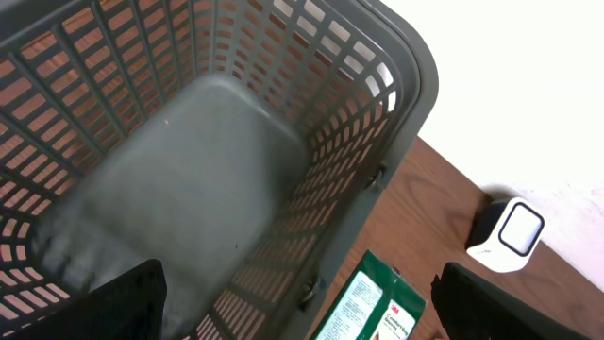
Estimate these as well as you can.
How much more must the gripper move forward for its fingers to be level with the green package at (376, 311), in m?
The green package at (376, 311): 0.265 meters.

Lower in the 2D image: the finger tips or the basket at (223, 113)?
In the 2D image, the finger tips appear lower than the basket at (223, 113).

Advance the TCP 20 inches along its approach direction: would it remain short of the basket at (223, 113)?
nope

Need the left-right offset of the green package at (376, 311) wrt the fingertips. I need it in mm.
113 millimeters right, approximately.

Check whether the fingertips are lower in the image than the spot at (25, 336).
Nope.

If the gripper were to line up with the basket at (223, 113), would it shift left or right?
left

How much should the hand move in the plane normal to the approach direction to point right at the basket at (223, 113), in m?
The gripper should go 0.130 meters left and 0.062 meters down.

